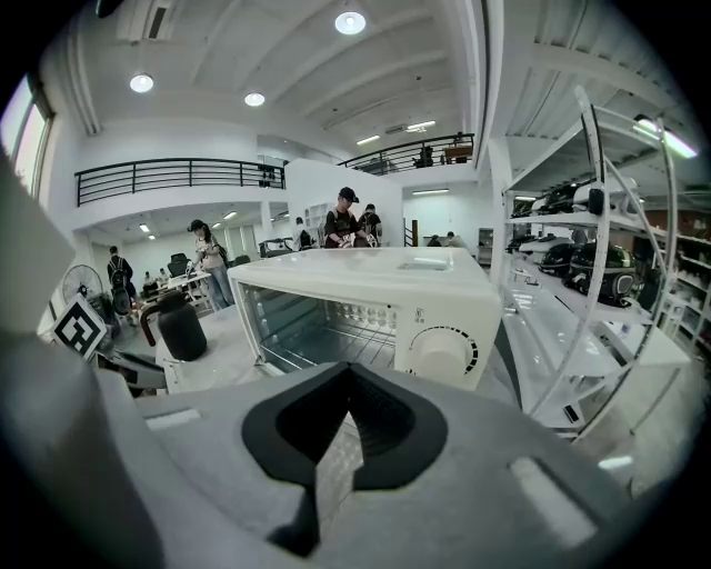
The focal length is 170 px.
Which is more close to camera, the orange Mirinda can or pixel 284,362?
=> I don't see an orange Mirinda can.
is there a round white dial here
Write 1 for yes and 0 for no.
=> 1
